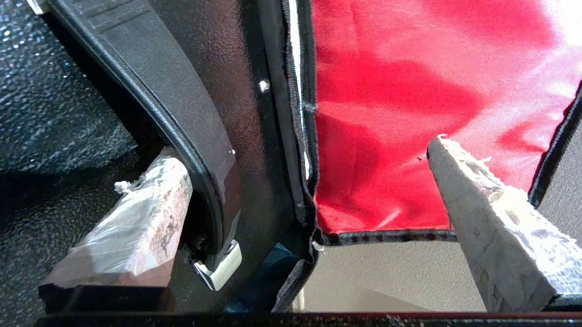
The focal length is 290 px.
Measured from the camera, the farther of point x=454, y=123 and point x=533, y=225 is point x=454, y=123.
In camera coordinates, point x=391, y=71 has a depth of 20.5 cm.
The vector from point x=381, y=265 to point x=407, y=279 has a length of 3.4 cm.
